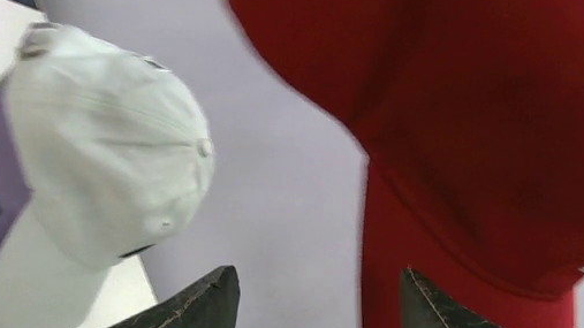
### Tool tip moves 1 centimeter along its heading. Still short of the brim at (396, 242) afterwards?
Yes.

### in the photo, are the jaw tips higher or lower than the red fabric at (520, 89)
Lower.

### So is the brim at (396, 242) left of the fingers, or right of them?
Right.

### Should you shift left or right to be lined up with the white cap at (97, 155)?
Left.

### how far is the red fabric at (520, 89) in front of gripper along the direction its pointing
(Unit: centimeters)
3.0 centimeters.

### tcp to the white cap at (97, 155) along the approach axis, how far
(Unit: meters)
0.163 meters.

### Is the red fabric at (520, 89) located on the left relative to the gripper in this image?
No.

